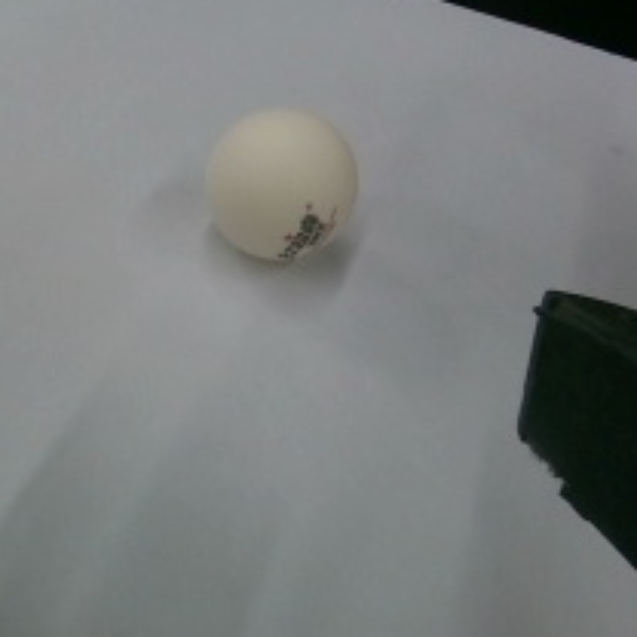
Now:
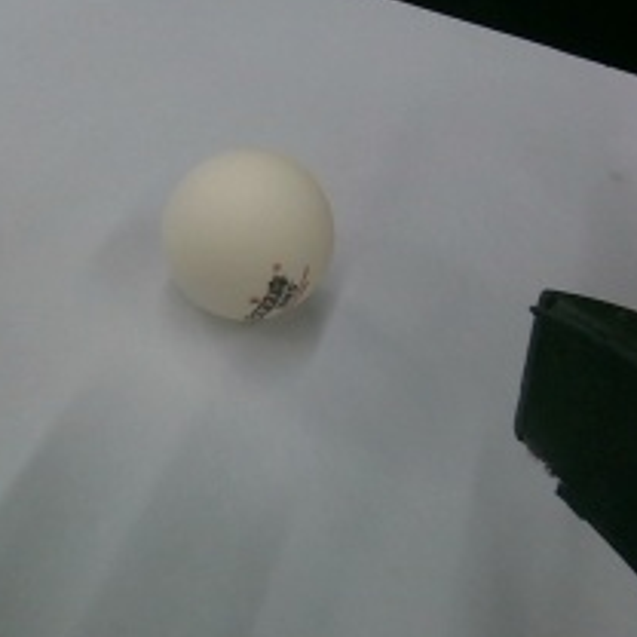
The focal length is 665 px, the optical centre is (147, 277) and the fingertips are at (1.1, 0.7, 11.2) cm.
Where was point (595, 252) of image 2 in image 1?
[595, 216]
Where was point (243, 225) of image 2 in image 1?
[279, 170]
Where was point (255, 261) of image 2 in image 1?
[289, 203]
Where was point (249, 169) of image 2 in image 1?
[286, 123]
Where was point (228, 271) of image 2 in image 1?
[264, 212]
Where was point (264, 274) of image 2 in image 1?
[297, 213]
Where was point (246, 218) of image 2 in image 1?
[282, 164]
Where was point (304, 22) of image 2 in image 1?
[325, 12]
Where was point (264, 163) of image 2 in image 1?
[299, 119]
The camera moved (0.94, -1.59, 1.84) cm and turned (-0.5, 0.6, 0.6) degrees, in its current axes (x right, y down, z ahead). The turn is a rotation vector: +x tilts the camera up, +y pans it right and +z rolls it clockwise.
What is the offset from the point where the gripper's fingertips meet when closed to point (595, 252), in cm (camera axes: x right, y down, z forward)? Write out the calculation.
Match in image 1: (595, 216)
Lens distortion: small
Without the rotation = (595, 216) rotated by (0.5, -0.6, -0.6) degrees = (585, 206)
Parallax in y = 206 − 252 = -46 px
Pixels from centre = 206 − 277 = -71 px
Depth = (focal length × move down − pixels from centre × move ahead) ÷ parallax = (665 × (-1.59) − (-71) × 1.84) ÷ (-46) = (-1057.35 − (-130.64)) ÷ (-46) = -926.71 ÷ (-46) = 20.1 cm
Right of the camera ≈ 13.7 cm
Down from the camera ≈ -0.8 cm
Offset = (right, down, depth) − fingertips = (13.7, -0.8, 20.1) − (1.1, 0.7, 11.2) = (12.6, -1.5, 8.9) cm
Between the fingers? no
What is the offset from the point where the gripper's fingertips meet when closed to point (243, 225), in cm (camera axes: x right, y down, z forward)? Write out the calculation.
Match in image 1: (279, 170)
Lens distortion: small
Without the rotation = (279, 170) rotated by (0.5, -0.6, -0.6) degrees = (271, 163)
Parallax in y = 163 − 225 = -62 px
Pixels from centre = 163 − 277 = -114 px
Depth = (focal length × move down − pixels from centre × move ahead) ÷ parallax = (665 × (-1.59) − (-114) × 1.84) ÷ (-62) = (-1057.35 − (-209.76)) ÷ (-62) = -847.59 ÷ (-62) = 13.7 cm
Right of the camera = (x − centre x) × depth ÷ focal length = (243 − 147) × 13.7 ÷ 665 = 2.0 cm
Down from the camera = (y − centre y) × depth ÷ focal length = (225 − 277) × 13.7 ÷ 665 = -1.1 cm
Offset = (right, down, depth) − fingertips = (2.0, -1.1, 13.7) − (1.1, 0.7, 11.2) = (0.9, -1.8, 2.5) cm
Between the fingers? no
